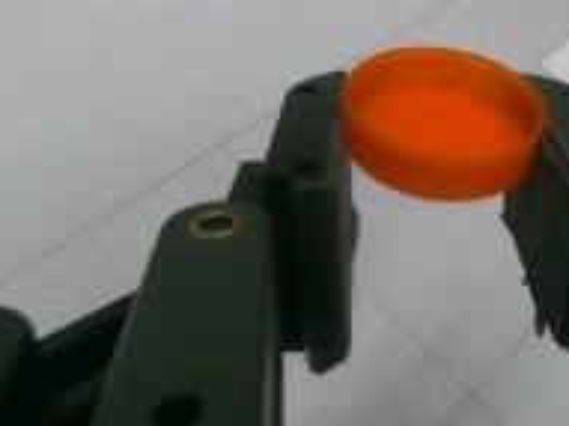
The point at x=439, y=335 is how far from the camera? Answer in centimeters. Just the number.

14.6

How far off is the point at x=326, y=4 from whoever took this picture? Answer in centimeters. Just the number.

20.6

Give me the range from the camera to the point at x=67, y=412. Answer in centimeters. Just the number.

6.6

